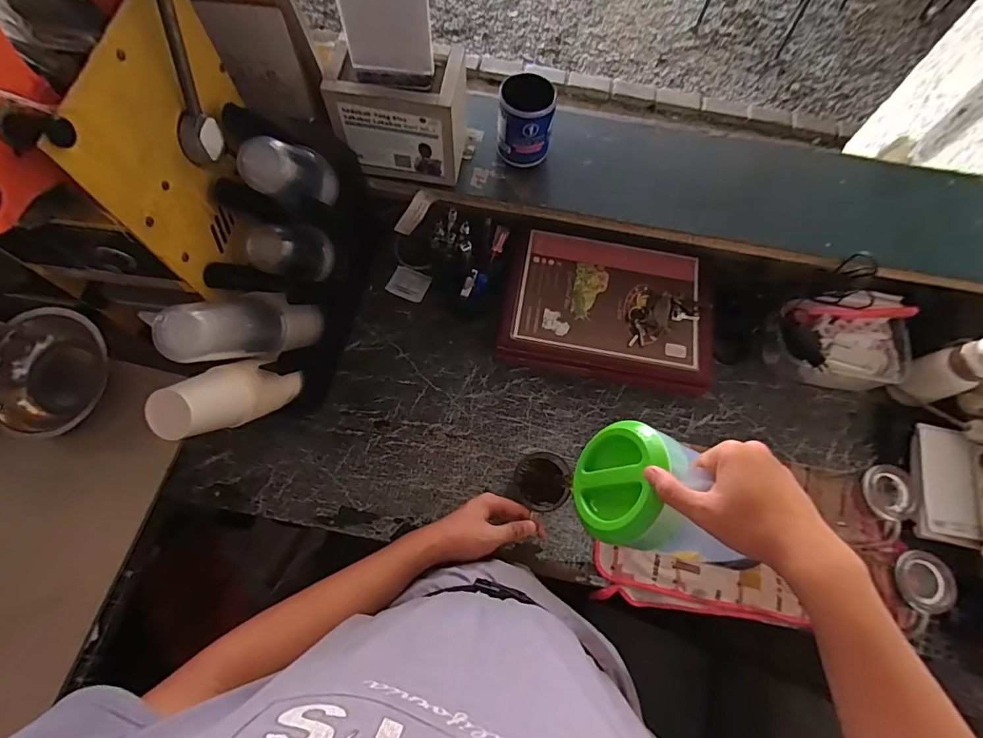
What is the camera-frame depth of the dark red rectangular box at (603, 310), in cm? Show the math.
Edges: (505, 294), (712, 330)
Physical size across the view: about 35.9 cm
Size in the image = sqrt((712 - 505)^2 + (330 - 294)^2) = 210 px
Focal length: about 480 px
Distance from the camera = focal length * physical size / size in the image = 480 * 35.9 / 210 = 82.1 cm
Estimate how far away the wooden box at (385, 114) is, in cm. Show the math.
Edges: (321, 93), (466, 93)
Physical size across the view: about 20.8 cm
Size in the image = 466 - 321 = 145 px
Distance from the camera = focal length * physical size / size in the image = 480 * 20.8 / 145 = 68.9 cm
